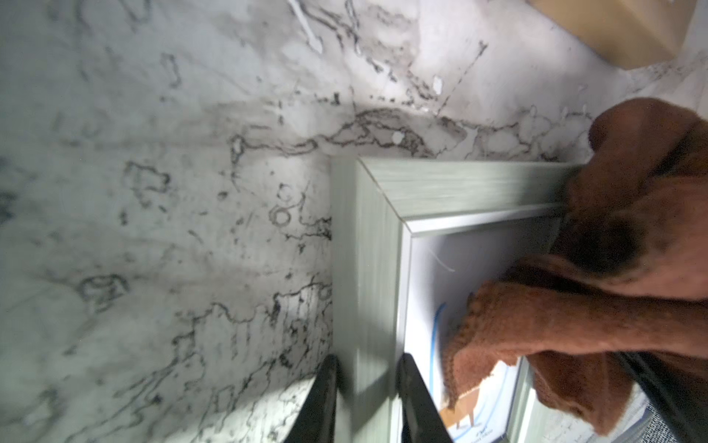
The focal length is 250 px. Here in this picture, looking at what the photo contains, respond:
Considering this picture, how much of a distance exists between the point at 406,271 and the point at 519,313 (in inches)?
1.84

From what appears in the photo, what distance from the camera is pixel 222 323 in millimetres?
76

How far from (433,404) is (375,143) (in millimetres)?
75

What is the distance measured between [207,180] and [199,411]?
69mm

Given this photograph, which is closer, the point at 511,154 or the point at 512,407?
the point at 511,154

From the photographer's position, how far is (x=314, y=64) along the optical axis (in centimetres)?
7.1

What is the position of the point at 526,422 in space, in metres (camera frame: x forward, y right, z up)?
(0.174, 0.117, -0.131)

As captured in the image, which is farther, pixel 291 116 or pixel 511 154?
pixel 511 154

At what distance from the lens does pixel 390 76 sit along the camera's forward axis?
0.270ft

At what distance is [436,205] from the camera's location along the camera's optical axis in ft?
0.274

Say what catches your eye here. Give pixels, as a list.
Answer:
- cloth (632, 237)

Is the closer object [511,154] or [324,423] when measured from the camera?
[324,423]

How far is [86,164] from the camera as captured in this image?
5.5 cm

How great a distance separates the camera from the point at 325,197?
0.081 meters

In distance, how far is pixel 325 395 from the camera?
0.240 feet

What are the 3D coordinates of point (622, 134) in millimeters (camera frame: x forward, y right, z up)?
(95, 101, 32)

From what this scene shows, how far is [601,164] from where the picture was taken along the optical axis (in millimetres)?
96
